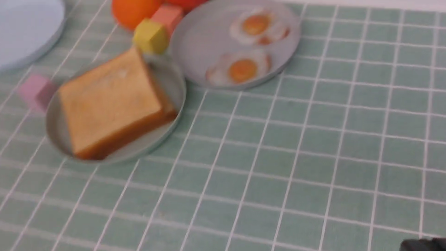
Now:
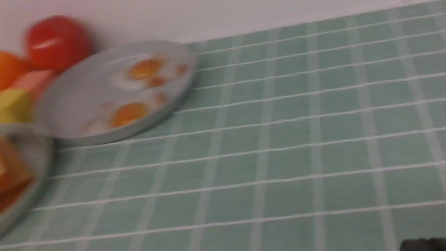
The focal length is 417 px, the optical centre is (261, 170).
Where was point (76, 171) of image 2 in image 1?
[202, 110]
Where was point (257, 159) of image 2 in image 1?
[338, 136]
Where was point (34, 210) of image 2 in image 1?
[173, 135]
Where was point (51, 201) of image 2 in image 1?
[185, 131]
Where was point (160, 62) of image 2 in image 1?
[269, 20]
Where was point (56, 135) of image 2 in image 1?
[187, 75]
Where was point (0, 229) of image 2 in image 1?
[152, 146]
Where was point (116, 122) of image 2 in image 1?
[233, 74]
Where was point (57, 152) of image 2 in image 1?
[188, 89]
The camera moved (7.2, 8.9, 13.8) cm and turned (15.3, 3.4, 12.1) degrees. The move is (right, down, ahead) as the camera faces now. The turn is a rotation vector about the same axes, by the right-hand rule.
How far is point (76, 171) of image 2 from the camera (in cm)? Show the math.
In image 1: (202, 110)
Lens distortion: small
With the camera's turn undone = (202, 110) rotated by (-15.3, -3.4, -12.1) degrees = (177, 238)
Shift in x = 177 - 76 = 101 px
Pixels from centre = 177 - 261 = -84 px
Depth = (focal length × move right - pixels from centre × move ahead) / shift = (417 × 7.2 - (-84) × 13.8) / 101 = (3002.4 - (-1159.2)) / 101 = 4161.6 / 101 = 41.2 cm
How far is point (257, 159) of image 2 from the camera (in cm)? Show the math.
In image 1: (338, 136)
Lens distortion: small
With the camera's turn undone = (338, 136) rotated by (-15.3, -3.4, -12.1) degrees = (316, 234)
Shift in y = 234 - 159 = 75 px
Pixels from centre = 234 - 170 = 64 px
Depth = (focal length × move down - pixels from centre × move ahead) / shift = (417 × 8.9 - 64 × 13.8) / 75 = (3711.3 - 883.2) / 75 = 2828.1 / 75 = 37.7 cm
